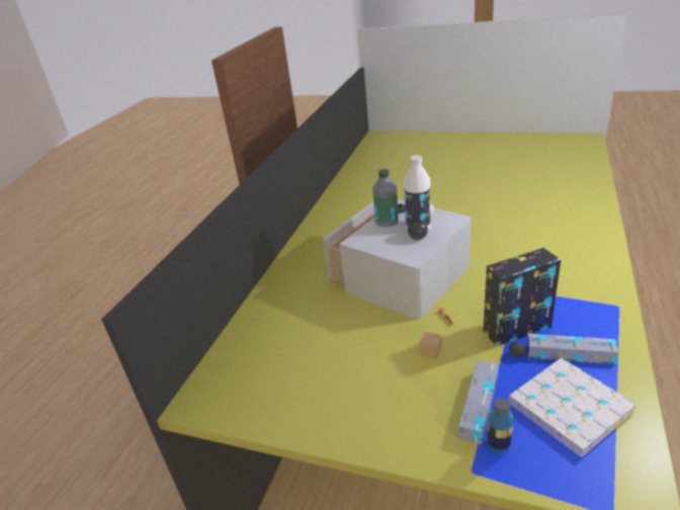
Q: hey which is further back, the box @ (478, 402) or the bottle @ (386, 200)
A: I think the bottle.
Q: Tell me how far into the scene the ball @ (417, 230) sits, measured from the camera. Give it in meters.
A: Depth: 1.43 m.
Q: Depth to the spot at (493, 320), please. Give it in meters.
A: The spot at (493, 320) sits about 1.31 m away.
